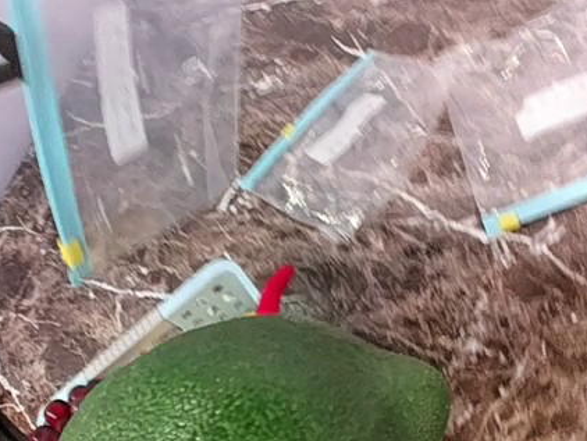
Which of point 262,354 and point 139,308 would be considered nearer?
point 262,354

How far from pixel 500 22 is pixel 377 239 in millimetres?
272

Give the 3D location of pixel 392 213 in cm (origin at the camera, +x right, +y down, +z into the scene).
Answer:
(8.2, -0.6, 38.7)

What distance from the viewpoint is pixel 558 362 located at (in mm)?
285

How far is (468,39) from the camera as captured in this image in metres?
0.445

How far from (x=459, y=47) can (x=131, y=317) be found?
0.421 meters

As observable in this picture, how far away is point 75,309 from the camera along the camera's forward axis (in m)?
0.467

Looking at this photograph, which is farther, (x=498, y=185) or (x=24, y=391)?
(x=24, y=391)

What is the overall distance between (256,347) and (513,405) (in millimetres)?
283

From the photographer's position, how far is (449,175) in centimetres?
38.3

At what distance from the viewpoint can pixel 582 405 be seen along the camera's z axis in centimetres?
26.5

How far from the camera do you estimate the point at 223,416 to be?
6.1 cm

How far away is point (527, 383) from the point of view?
287 mm

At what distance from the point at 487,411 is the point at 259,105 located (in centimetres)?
37.3

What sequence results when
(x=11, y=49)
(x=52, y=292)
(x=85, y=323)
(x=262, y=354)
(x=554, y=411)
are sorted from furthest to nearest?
(x=52, y=292)
(x=85, y=323)
(x=554, y=411)
(x=11, y=49)
(x=262, y=354)

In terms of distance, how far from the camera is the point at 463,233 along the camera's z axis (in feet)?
1.169

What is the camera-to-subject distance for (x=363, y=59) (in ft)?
1.577

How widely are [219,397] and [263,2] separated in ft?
2.061

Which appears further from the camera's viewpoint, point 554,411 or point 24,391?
point 24,391

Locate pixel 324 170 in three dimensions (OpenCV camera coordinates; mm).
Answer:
(28, -44, 424)

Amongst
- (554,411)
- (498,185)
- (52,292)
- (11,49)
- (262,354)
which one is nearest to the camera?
(262,354)

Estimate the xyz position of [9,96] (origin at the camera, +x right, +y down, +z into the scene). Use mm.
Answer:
(-460, -209, 667)

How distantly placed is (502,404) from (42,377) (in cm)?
43.8
